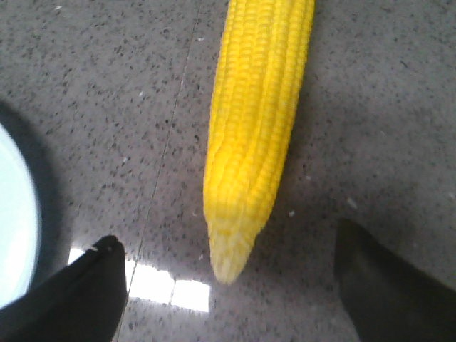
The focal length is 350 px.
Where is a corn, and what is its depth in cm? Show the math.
Pixel: (266, 35)
Opposite edges: (209, 131), (288, 145)
Size in pixels = sqrt((288 - 209)^2 + (145 - 131)^2) = 80 px
Physical size ≈ 4.4 cm
Distance = focal length * physical size / size in pixels = 350 * 4.4 / 80 = 19.3 cm
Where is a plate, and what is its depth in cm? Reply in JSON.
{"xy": [19, 211], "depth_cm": 21.0}
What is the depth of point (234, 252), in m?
0.187
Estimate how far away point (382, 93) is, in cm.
23.3
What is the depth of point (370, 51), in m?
0.237
